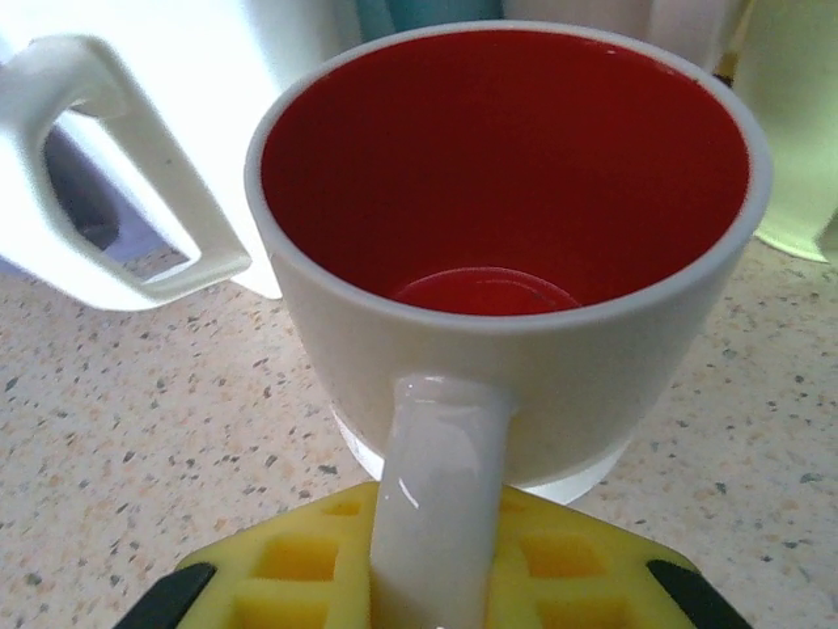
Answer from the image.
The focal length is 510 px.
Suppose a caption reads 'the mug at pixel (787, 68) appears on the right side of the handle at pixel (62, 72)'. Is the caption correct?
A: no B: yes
B
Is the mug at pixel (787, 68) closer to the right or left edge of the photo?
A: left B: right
B
